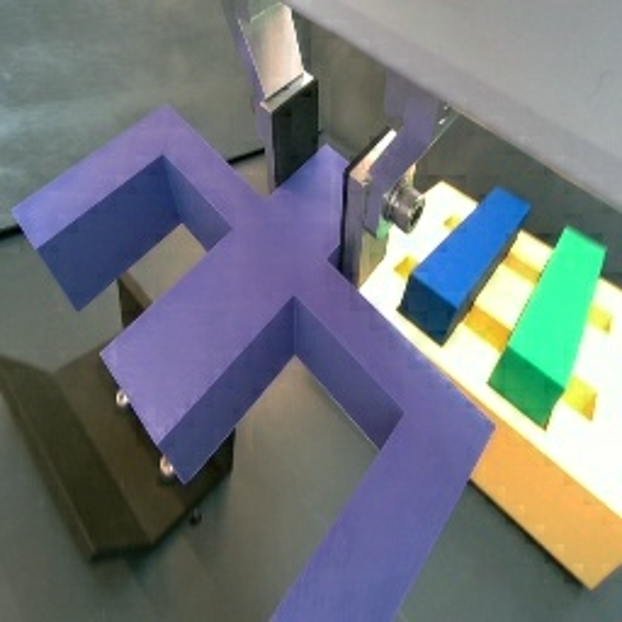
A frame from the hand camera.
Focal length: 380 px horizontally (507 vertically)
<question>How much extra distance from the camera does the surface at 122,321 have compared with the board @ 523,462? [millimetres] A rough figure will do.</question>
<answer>40 millimeters</answer>
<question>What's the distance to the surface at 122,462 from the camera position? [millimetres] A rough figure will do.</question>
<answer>225 millimeters</answer>
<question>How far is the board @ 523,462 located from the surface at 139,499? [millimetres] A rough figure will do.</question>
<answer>233 millimeters</answer>
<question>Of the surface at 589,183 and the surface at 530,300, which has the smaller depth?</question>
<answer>the surface at 589,183</answer>
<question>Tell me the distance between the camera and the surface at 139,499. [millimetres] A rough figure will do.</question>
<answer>214 millimeters</answer>
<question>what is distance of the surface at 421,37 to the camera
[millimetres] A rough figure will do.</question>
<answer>69 millimeters</answer>
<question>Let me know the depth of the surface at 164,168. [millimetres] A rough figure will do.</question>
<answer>158 millimeters</answer>
